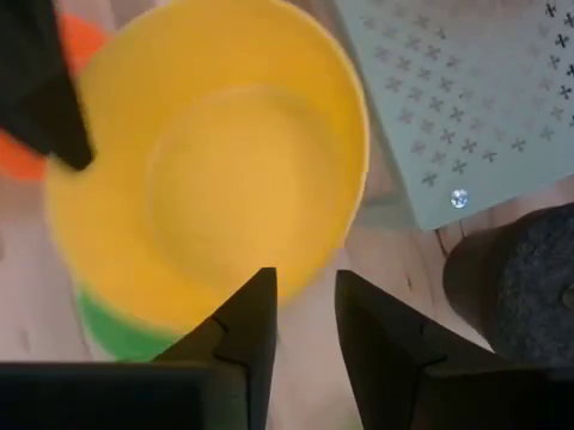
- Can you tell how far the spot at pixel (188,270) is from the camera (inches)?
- About 6.3 in.
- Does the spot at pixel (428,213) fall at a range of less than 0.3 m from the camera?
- Yes.
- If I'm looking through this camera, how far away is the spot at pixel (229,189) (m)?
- About 0.163 m.
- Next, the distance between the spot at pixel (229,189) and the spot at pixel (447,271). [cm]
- About 22.8 cm.
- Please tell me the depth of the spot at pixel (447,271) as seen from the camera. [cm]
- About 32.0 cm.
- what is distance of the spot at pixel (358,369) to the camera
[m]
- About 0.087 m.
